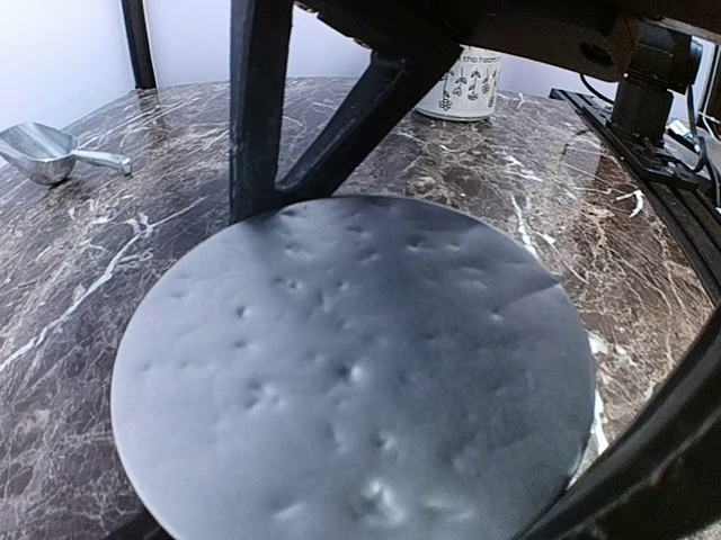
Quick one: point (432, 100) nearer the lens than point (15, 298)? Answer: No.
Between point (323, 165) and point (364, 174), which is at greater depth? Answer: Point (364, 174) is deeper.
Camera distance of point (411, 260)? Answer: About 2.9 inches.
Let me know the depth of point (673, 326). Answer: Around 5.5 inches.
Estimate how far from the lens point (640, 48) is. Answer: Depth: 9.3 inches.
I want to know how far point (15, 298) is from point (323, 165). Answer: Just about 8.0 inches.
